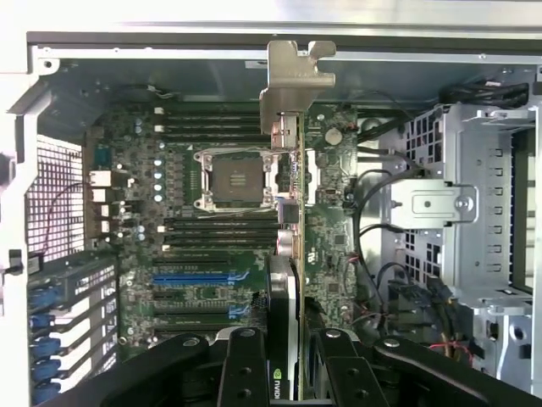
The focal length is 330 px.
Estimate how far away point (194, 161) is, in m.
0.393
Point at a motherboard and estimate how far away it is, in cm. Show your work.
Location: (192, 226)
Edge pixels: (94, 234), (347, 212)
Apparent span = √((347 - 94)² + (234 - 212)²) = 254 px
Physical span ≈ 29.5 cm
Depth = focal length · physical span / apparent span = 330 · 29.5 / 254 = 38.3 cm
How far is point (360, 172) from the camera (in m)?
0.409
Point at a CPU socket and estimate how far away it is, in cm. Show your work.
Location: (238, 175)
Edge pixels: (201, 179), (274, 179)
Apparent span = 274 - 201 = 73 px
Physical span ≈ 8.5 cm
Depth = focal length · physical span / apparent span = 330 · 8.5 / 73 = 38.4 cm
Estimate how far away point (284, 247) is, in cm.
15.7
